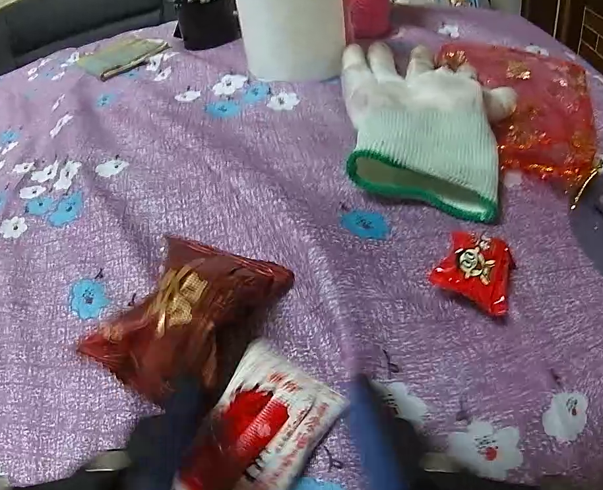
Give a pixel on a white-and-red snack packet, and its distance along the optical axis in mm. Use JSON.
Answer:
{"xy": [257, 457], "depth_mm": 105}

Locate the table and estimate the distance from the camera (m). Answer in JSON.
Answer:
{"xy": [145, 140], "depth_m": 0.244}

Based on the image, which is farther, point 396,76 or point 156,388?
point 396,76

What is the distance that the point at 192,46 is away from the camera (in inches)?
14.86

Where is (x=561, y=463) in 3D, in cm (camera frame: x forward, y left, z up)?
(9.9, -8.8, -6.9)

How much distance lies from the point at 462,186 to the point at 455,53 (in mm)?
180

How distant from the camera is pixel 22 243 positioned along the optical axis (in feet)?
0.616

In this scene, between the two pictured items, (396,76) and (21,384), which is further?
(396,76)

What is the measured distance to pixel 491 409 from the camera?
116 mm

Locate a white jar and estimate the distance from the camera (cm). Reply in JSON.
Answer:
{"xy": [290, 8], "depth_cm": 24.2}

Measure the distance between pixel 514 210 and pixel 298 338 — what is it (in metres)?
0.124

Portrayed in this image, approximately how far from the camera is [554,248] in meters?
0.162

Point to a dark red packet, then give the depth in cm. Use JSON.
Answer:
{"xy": [185, 312], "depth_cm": 12.2}

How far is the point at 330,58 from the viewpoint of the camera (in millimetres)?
272

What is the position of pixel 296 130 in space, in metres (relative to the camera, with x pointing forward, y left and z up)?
(0.234, 0.002, 0.068)

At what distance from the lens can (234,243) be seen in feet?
0.569

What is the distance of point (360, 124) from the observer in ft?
0.715

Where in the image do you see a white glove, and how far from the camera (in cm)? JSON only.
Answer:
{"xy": [429, 134], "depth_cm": 18.8}

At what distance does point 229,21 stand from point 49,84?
22.8cm

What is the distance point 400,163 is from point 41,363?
178 mm

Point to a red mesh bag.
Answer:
(541, 114)

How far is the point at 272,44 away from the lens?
10.39 inches

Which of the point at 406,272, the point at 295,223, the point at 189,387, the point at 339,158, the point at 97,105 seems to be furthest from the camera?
the point at 97,105
